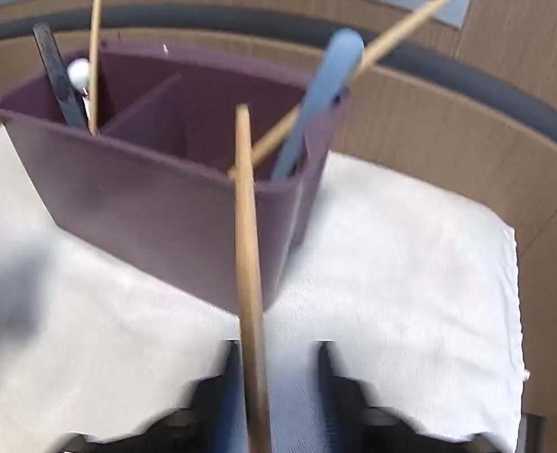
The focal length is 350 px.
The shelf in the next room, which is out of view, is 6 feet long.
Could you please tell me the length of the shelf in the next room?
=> 6 feet
Please give distance of point [162, 212] from point [357, 192].
=> Somewhere around 16.5 centimetres.
What is the distance between the camera and point [391, 140]?
=> Looks like 27.1 centimetres.
Let me check the distance from the purple holder at pixel [144, 192] to point [456, 182].
=> My estimate is 24.9 centimetres.
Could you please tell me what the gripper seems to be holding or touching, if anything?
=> Seemingly a thin wooden stick
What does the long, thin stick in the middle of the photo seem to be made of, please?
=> It seems to be made of wood.
Camera distance of the purple holder at pixel [144, 192]?
=> Depth: 13.6 centimetres.
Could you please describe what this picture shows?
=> A gripper's dark fingers are at the bottom of the view near an upright wooden stick, with a purple divided container holding several utensils standing on a white cloth behind it.
